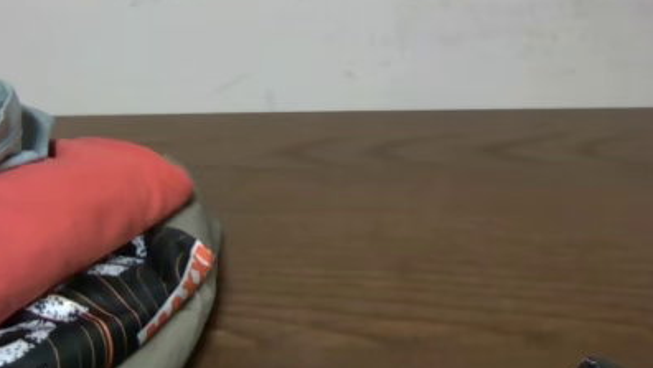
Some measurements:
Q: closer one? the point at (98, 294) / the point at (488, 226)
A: The point at (98, 294).
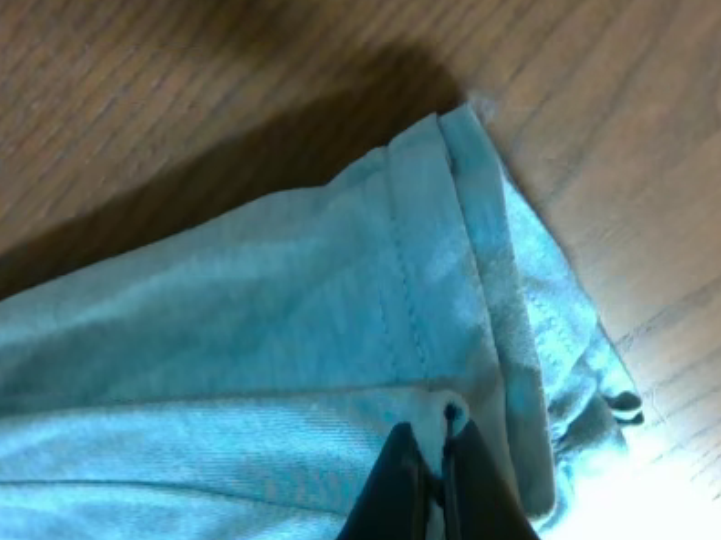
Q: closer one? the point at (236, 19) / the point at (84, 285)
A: The point at (236, 19).
